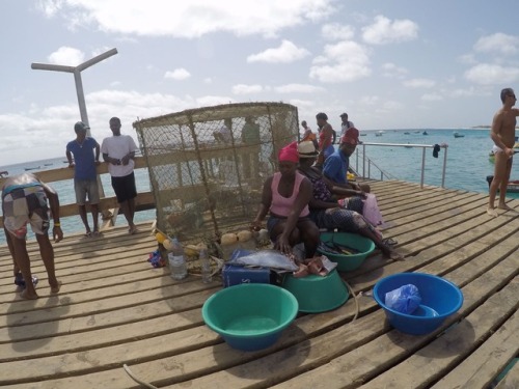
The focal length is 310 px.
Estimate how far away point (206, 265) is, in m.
3.518
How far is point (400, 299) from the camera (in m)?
2.590
